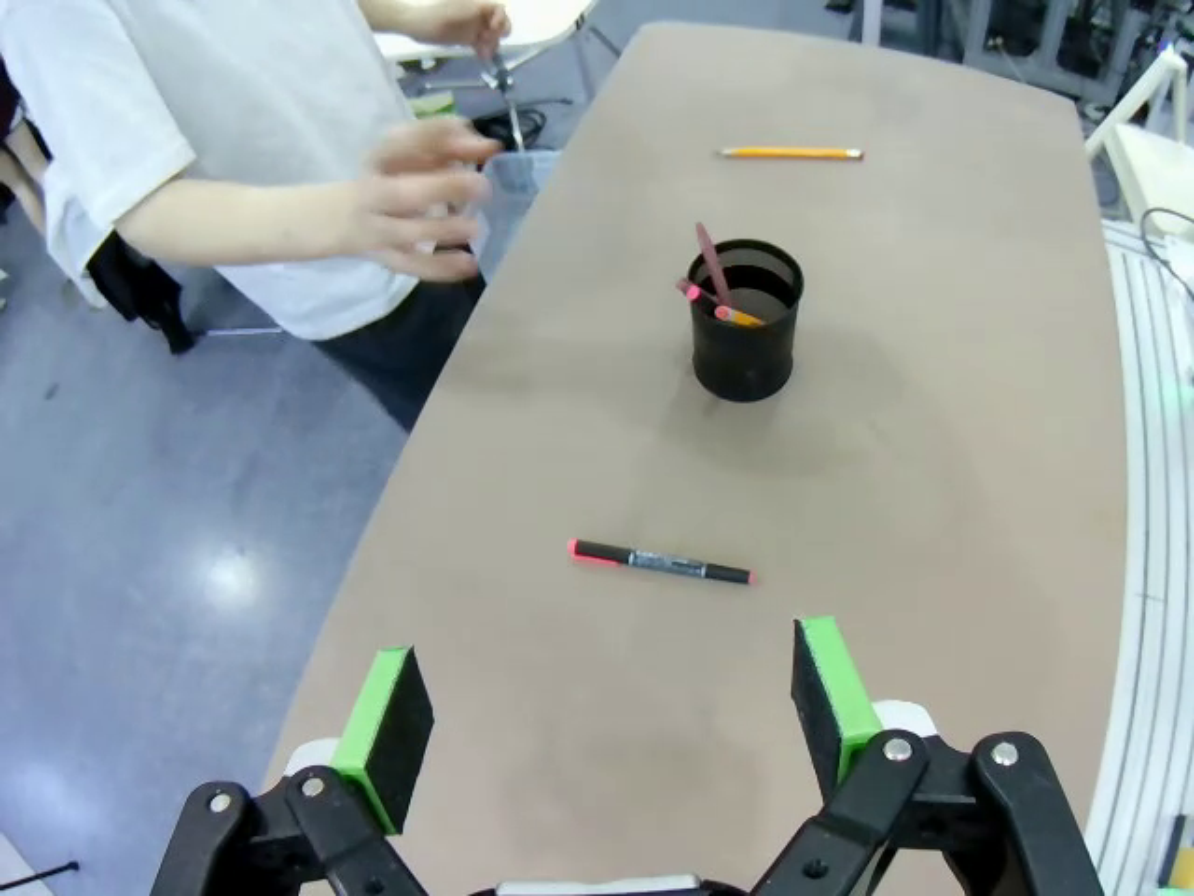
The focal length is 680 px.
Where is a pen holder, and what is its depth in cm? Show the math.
Location: (739, 363)
Opposite edges: (732, 400), (754, 241)
Span in the image = √((754 − 732)² + (400 − 241)²) = 161 px
True span ≈ 12.5 cm
Depth = focal length × true span ÷ span in the image = 680 × 12.5 ÷ 161 = 52.8 cm
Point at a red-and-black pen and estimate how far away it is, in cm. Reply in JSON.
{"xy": [590, 551], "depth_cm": 49.0}
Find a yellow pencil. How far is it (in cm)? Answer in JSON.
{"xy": [735, 150], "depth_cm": 65.4}
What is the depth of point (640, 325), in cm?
57.9
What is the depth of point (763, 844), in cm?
38.8
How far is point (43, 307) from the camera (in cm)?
248.6
